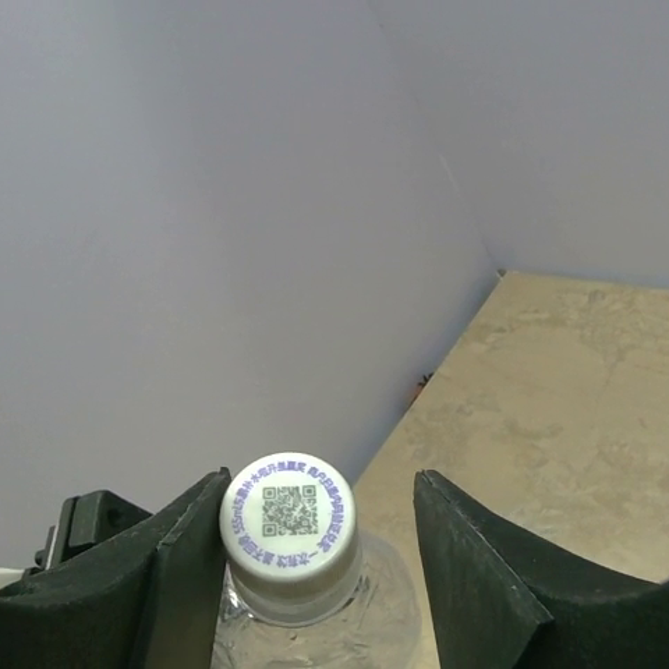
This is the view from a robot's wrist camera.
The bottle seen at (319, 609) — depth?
12.6 centimeters.
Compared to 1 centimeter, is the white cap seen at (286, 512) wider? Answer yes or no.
Yes.
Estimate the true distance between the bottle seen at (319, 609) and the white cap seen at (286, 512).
2.2 centimeters.
